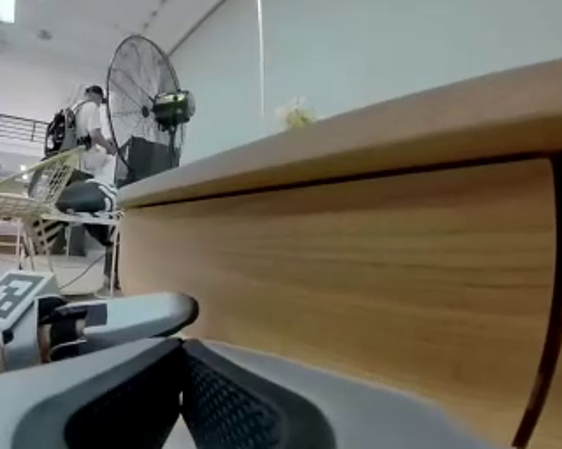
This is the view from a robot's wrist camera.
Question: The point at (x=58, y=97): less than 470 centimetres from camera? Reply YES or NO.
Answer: YES

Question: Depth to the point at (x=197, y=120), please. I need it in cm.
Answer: 214.8 centimetres, roughly.

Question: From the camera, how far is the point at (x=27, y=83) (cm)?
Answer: 225.3 centimetres, roughly.

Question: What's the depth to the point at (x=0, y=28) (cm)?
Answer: Approximately 135.7 centimetres.

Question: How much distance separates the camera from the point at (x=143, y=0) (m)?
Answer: It's about 1.825 metres away.

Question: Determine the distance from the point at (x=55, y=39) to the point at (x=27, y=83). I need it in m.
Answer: Roughly 1.091 metres.

